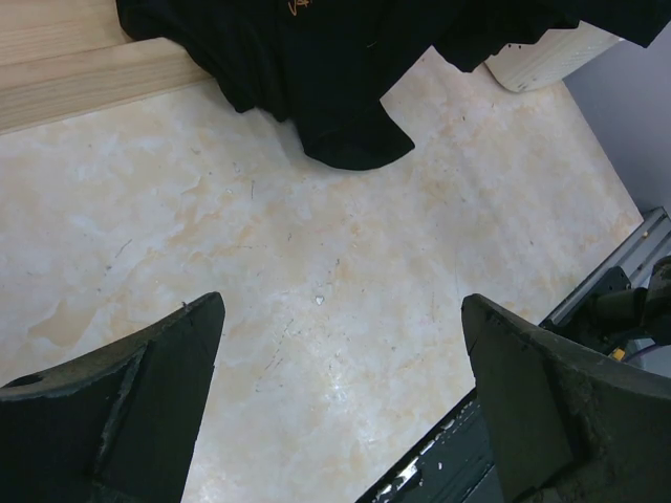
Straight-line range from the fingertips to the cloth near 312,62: 28 centimetres.
